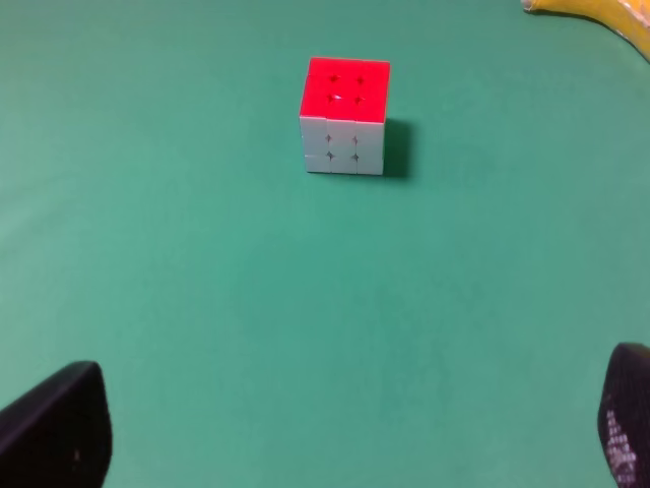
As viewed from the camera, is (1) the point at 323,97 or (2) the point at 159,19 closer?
(1) the point at 323,97

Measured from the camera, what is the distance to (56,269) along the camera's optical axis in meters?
0.41

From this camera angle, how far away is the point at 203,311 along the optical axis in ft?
1.28

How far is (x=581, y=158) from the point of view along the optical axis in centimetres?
44.1

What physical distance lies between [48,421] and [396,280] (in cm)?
31.9

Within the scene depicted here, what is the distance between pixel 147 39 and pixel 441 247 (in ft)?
1.02

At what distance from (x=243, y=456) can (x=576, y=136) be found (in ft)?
1.04

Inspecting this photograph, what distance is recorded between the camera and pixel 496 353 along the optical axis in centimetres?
36.7

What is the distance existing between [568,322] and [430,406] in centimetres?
10.0

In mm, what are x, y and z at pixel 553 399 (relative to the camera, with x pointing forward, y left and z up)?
(351, -129, -89)

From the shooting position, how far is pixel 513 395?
35.3 centimetres

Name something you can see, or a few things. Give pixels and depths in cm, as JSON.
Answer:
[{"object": "cube", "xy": [345, 116], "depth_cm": 39.6}]

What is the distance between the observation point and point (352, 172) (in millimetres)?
439

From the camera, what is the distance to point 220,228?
0.42 m

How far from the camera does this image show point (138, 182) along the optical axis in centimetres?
44.7

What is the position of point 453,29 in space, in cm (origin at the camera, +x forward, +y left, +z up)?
(51.8, -10.8, 17.5)

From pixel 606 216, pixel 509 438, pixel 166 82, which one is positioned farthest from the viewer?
pixel 166 82

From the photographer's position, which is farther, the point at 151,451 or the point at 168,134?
the point at 168,134
